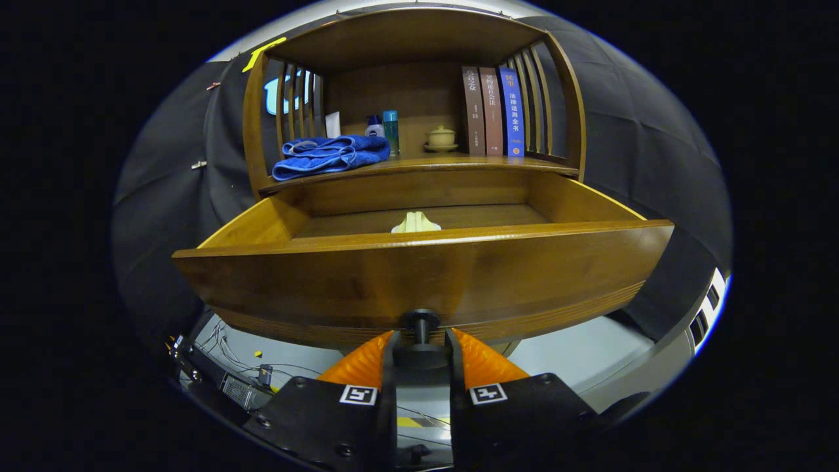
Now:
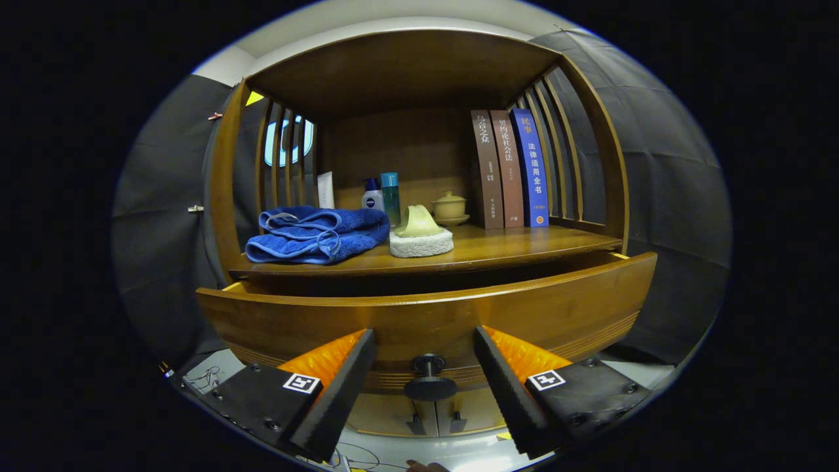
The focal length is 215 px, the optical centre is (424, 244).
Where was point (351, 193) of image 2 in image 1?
[355, 128]
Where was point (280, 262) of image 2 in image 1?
[304, 176]
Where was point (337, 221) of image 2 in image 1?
[351, 142]
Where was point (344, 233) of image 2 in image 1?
[357, 150]
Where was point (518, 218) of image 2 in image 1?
[497, 148]
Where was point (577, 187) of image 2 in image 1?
[547, 129]
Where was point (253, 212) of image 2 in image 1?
hidden
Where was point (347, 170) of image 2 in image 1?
[351, 111]
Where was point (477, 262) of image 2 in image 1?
[454, 166]
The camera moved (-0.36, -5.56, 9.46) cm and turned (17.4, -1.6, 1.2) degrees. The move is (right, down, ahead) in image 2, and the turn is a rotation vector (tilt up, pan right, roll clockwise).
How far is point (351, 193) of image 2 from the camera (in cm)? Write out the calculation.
In image 1: (355, 128)
Lens distortion: too large to triangulate
Depth: about 52.2 cm
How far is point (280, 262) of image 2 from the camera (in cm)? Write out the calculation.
In image 1: (304, 176)
Lens distortion: too large to triangulate
Depth: about 23.6 cm
